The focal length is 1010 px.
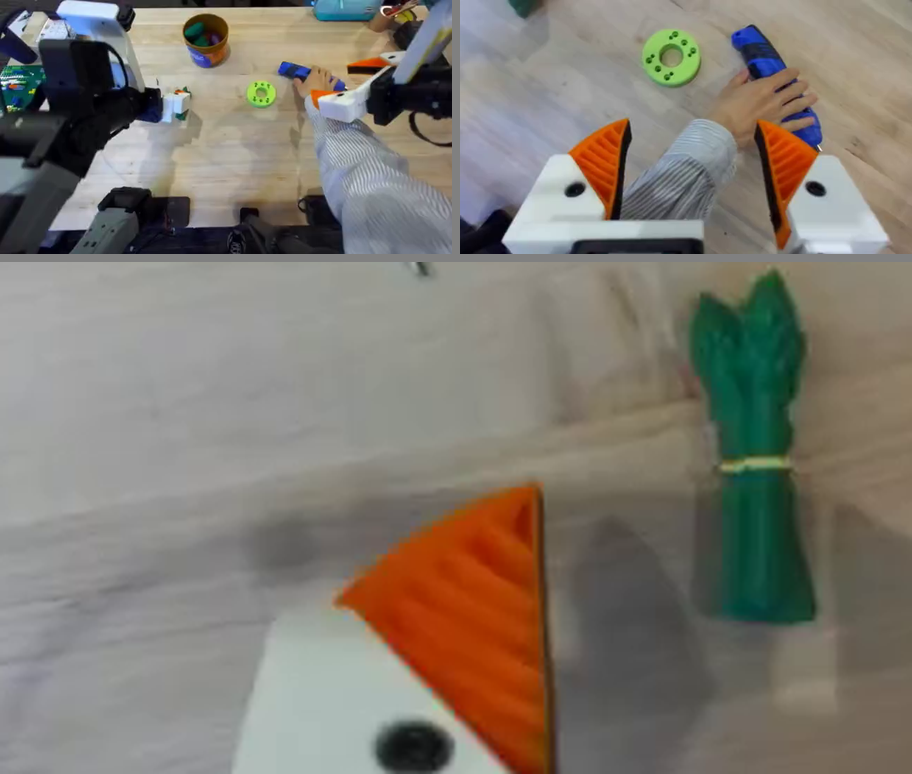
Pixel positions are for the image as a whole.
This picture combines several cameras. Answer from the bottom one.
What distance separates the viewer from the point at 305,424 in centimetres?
22.9

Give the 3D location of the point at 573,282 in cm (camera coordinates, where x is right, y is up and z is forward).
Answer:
(2.6, 5.2, 22.4)

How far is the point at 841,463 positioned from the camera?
233mm

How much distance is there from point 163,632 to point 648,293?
0.134 metres

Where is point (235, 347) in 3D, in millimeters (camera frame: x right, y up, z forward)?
(-47, 37, 226)

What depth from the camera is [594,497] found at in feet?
0.766

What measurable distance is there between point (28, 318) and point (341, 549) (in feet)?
0.269

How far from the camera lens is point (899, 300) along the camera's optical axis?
225 millimetres

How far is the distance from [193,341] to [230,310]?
0.010 metres

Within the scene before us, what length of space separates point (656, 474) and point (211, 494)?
0.331 feet

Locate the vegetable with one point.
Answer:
[757,463]

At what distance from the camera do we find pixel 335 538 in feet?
0.769

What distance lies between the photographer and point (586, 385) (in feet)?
0.749

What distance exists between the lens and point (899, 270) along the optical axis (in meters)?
0.224

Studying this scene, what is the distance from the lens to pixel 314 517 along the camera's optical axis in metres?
0.233
